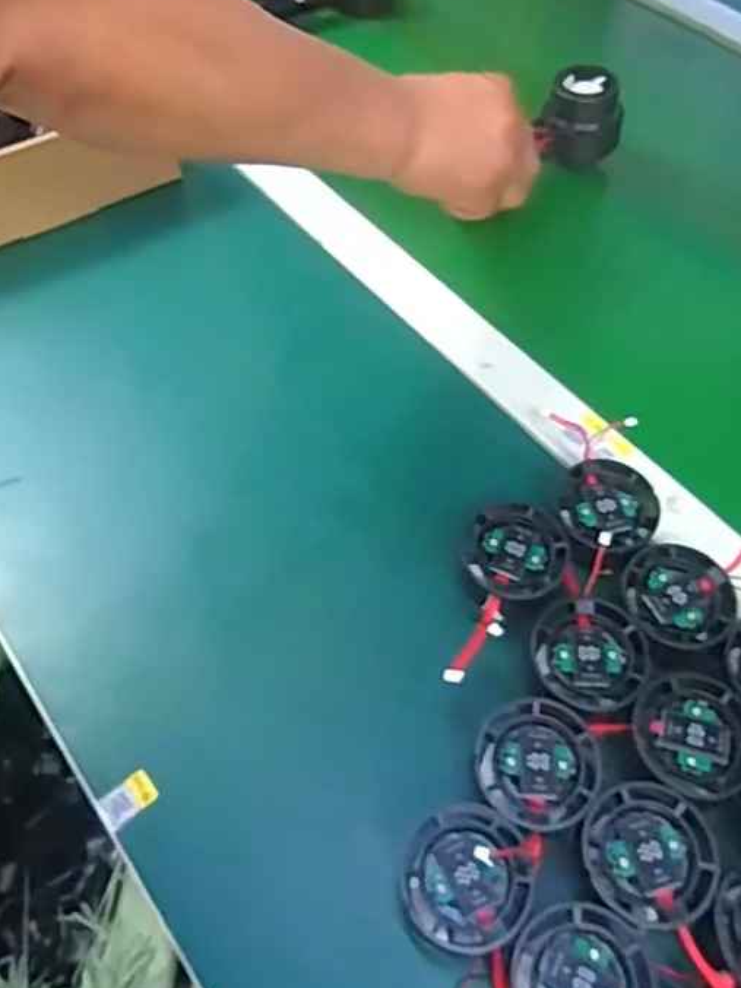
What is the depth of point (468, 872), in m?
0.34
